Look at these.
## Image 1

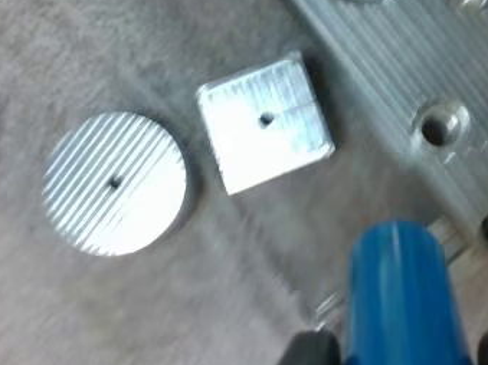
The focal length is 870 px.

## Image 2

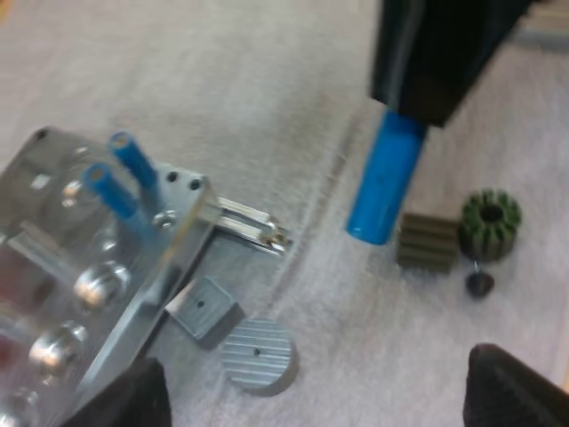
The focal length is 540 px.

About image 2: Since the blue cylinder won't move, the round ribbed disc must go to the right in the image to meet it.
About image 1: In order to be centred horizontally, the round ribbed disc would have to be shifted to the right.
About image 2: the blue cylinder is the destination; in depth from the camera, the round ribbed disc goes closer
